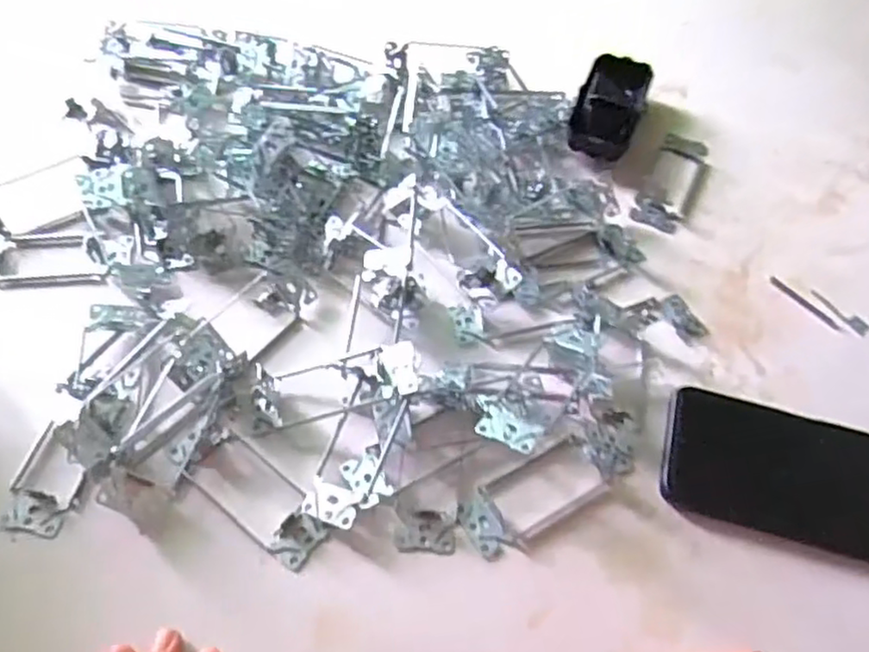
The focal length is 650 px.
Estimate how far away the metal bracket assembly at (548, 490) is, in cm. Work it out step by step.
Opposite edges: (464, 535), (593, 451)
Physical span ≈ 8.9 cm
Span in pixels = √((593 - 464)² + (535 - 451)²) = 154 px
Distance = focal length · physical span / span in pixels = 650 · 8.9 / 154 = 37.6 cm
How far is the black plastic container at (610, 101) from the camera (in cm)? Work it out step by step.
Opposite edges: (628, 57), (591, 157)
Physical span ≈ 8.7 cm
Span in pixels = √((628 - 591)² + (157 - 57)²) = 107 px
Distance = focal length · physical span / span in pixels = 650 · 8.7 / 107 = 52.9 cm
